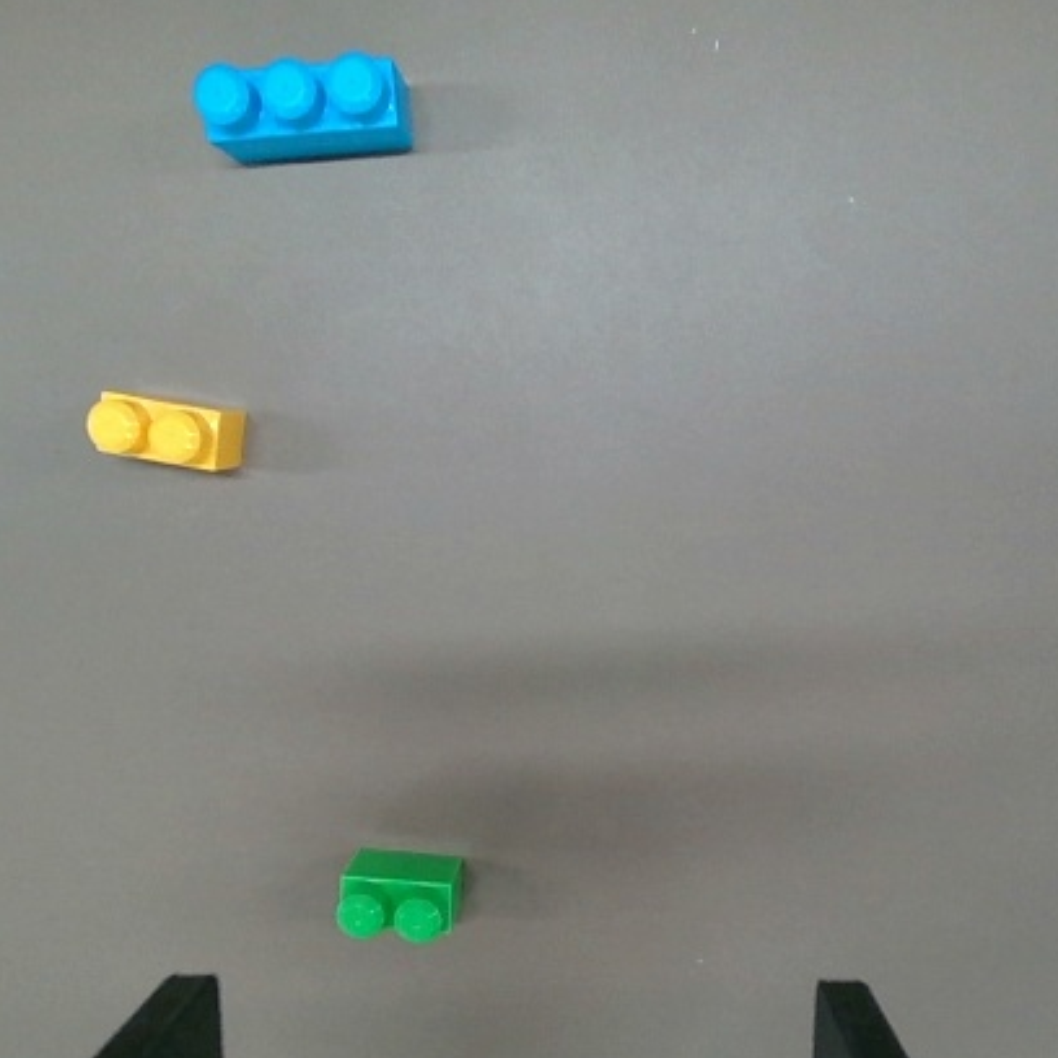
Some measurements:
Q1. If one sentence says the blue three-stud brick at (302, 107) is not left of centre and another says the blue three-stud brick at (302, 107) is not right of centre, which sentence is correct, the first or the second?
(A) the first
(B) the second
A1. B

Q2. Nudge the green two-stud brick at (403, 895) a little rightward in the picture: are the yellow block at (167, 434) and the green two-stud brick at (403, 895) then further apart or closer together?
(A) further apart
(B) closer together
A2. A

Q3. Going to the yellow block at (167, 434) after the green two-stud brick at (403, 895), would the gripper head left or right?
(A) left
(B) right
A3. A

